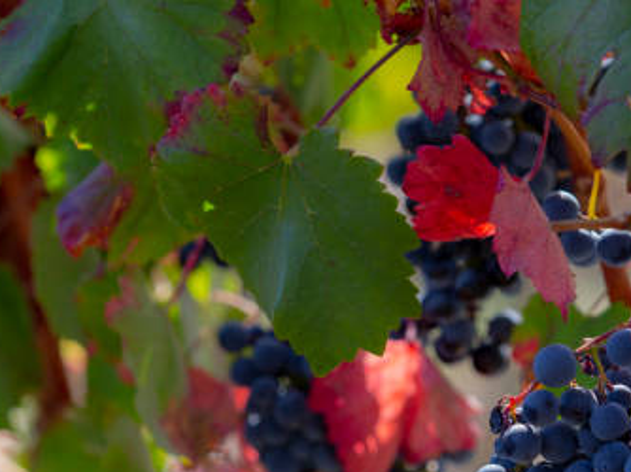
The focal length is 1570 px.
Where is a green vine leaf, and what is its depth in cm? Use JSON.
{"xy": [293, 227], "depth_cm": 49.7}
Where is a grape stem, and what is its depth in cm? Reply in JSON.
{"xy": [630, 227], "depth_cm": 47.4}
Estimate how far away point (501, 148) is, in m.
0.551
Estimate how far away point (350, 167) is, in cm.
49.6
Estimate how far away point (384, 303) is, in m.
0.492
